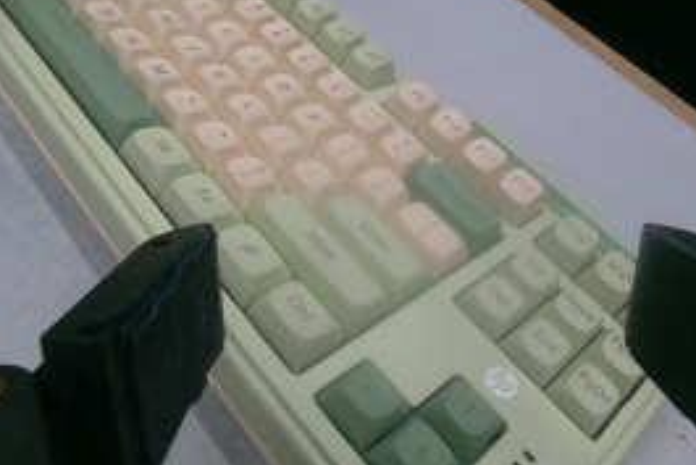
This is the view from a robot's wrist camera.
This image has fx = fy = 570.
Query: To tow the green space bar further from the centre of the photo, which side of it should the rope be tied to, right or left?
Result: left
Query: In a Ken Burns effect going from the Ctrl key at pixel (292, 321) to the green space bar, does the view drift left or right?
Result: left
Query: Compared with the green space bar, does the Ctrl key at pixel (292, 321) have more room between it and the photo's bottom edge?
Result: no
